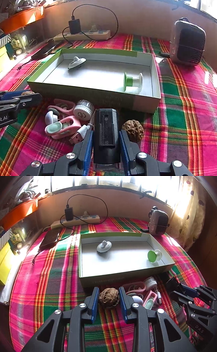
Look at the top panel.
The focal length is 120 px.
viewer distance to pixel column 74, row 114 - 0.162m
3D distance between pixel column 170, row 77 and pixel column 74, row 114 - 0.224m
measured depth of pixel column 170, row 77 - 0.249m
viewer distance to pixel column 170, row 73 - 0.263m
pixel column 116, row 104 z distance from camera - 0.176m
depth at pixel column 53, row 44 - 0.421m
